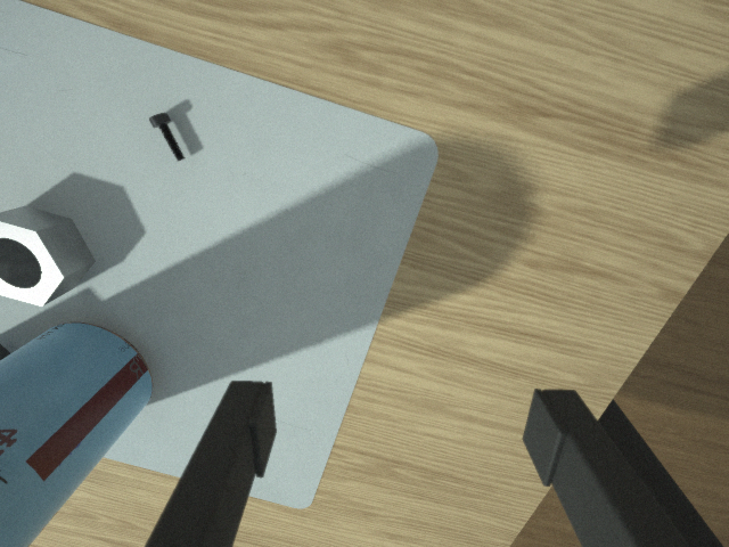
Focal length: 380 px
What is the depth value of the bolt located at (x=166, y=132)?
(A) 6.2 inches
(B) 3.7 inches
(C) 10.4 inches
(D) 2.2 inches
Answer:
(A) 6.2 inches
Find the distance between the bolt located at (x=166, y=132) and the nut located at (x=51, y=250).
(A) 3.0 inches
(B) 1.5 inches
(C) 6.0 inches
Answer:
(A) 3.0 inches
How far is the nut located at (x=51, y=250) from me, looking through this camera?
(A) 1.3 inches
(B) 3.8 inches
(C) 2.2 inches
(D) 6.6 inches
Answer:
(D) 6.6 inches
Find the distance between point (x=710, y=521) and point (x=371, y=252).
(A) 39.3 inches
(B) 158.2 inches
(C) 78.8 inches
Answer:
(C) 78.8 inches
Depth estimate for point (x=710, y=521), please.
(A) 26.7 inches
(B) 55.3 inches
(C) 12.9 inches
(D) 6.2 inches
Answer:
(B) 55.3 inches
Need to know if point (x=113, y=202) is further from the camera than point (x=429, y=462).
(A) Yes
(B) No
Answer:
(B) No
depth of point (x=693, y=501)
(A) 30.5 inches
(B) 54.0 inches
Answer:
(B) 54.0 inches
